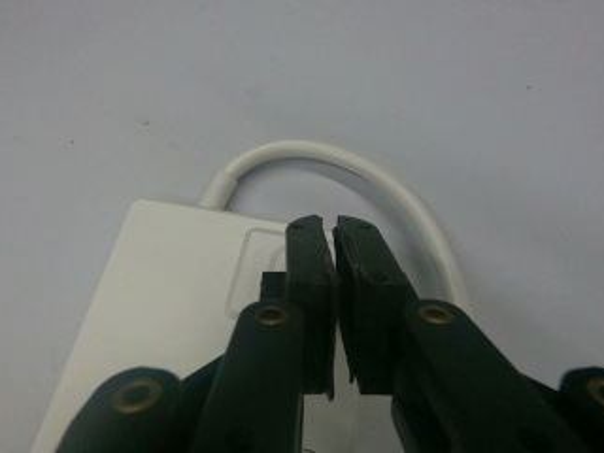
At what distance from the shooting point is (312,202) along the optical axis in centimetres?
15.8

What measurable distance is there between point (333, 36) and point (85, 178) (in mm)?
127

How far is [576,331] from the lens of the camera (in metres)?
0.135

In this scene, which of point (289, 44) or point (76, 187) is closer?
point (76, 187)

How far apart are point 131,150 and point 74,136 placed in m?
0.029

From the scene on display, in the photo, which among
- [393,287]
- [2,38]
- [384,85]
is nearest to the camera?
[393,287]

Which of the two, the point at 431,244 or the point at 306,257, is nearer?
the point at 306,257

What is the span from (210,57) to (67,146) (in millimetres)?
76

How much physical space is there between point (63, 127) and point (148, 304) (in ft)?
0.359

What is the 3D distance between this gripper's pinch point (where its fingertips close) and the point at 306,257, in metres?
0.028

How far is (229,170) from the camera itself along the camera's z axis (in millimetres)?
154

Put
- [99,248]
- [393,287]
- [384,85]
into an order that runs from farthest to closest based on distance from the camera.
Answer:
[384,85]
[99,248]
[393,287]

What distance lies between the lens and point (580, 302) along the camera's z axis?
13.8cm

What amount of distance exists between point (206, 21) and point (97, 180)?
9.5cm

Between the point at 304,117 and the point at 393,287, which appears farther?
the point at 304,117

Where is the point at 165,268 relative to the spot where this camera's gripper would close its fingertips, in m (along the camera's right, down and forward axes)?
(-0.048, 0.007, 0.013)

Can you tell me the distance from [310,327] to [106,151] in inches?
5.48

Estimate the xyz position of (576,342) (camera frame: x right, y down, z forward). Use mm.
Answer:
(88, 37, 133)

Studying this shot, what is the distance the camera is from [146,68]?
0.191 metres

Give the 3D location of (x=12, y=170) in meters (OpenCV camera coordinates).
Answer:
(-0.126, -0.024, 0.174)

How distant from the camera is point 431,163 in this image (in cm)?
16.1

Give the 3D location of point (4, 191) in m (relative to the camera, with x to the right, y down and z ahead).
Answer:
(-0.127, -0.015, 0.170)

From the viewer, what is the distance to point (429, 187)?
6.19 inches

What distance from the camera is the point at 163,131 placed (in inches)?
6.96

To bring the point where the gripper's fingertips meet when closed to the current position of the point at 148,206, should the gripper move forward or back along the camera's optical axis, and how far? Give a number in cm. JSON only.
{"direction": "forward", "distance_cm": 2.3}

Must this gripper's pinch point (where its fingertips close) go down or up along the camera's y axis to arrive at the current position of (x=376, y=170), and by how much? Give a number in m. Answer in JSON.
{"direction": "up", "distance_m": 0.026}

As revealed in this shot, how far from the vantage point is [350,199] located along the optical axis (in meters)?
0.157
